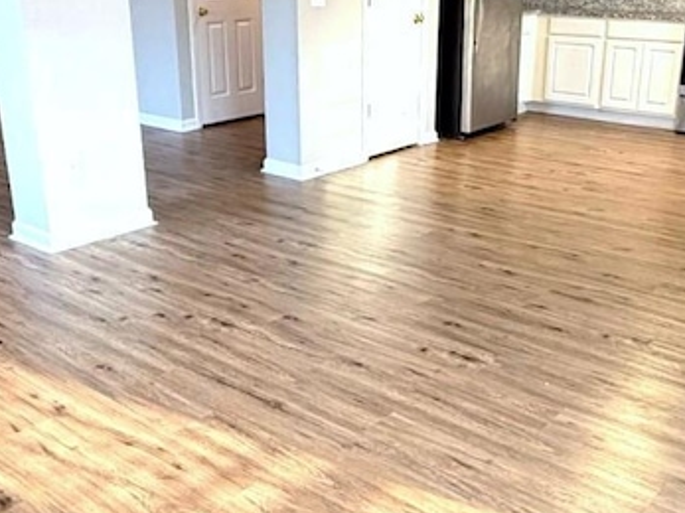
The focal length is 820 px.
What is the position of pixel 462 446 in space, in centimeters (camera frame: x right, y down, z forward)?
(36, 57, 243)

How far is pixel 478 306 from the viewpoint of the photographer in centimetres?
339

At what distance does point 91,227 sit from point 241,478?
2.26m

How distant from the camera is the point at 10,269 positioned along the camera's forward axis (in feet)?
12.6

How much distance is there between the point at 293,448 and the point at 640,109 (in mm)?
5334

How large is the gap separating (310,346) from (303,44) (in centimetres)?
252

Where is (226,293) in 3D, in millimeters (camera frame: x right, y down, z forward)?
(-501, 157, 3547)

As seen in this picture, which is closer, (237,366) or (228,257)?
(237,366)

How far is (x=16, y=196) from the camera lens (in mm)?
4169

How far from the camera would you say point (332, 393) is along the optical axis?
8.98 ft

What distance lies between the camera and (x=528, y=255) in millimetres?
3949

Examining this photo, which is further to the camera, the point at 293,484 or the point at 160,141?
the point at 160,141

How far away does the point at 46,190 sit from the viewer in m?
3.97

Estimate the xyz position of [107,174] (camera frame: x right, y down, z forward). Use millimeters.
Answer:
(-1195, -418, 4195)

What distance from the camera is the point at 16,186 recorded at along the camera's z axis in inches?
163

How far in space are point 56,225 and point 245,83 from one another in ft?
10.6

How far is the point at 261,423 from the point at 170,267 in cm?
147

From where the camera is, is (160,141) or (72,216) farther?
(160,141)

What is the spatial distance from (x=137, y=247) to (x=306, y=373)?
1.60 metres

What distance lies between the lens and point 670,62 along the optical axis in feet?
21.2

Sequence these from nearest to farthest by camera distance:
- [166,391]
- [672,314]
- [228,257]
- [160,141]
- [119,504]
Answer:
[119,504] < [166,391] < [672,314] < [228,257] < [160,141]

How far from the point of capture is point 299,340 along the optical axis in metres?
3.11

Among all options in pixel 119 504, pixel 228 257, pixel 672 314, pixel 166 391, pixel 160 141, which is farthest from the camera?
pixel 160 141
